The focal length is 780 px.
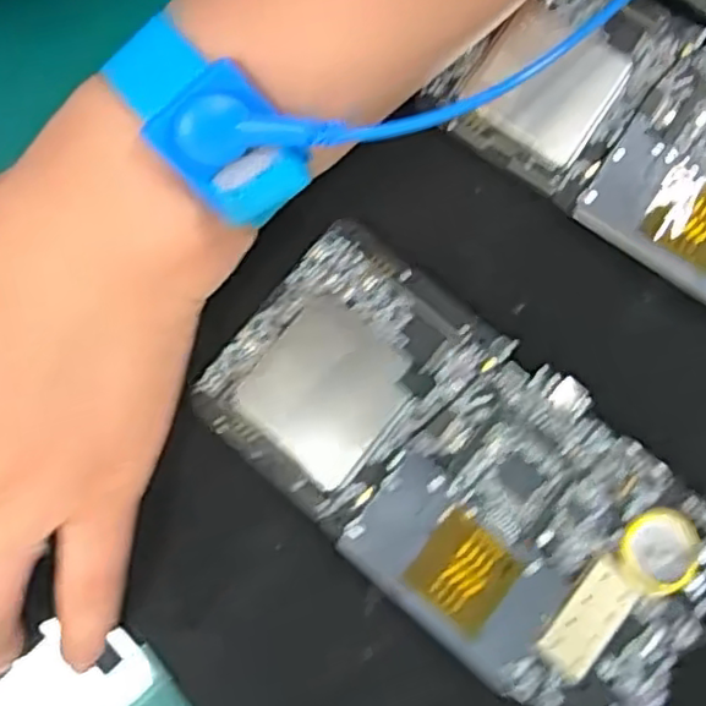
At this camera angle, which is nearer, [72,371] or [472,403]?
[72,371]

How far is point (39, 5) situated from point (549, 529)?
0.714 feet

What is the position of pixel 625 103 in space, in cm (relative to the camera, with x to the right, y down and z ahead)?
(8.5, -7.8, 22.8)

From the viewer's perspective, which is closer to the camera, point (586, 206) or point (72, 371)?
point (72, 371)

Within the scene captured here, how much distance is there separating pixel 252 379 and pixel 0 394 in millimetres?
66

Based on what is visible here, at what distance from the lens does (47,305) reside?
0.20 metres

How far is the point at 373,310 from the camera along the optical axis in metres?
0.23

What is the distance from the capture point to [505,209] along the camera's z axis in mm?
237

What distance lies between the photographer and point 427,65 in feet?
0.67

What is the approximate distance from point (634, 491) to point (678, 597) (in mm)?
30

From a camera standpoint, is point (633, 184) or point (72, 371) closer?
point (72, 371)

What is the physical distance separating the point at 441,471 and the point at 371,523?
0.02m

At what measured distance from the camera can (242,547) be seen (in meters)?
0.25

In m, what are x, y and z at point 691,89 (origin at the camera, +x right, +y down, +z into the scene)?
(0.106, -0.081, 0.225)

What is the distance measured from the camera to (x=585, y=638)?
0.22 m

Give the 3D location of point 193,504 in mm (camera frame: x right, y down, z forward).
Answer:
(-46, 43, 250)

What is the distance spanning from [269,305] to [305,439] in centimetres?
4.1

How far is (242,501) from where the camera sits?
0.25m

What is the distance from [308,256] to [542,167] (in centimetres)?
7.7

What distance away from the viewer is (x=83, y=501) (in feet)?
0.71

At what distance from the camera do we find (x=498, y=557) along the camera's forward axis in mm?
224
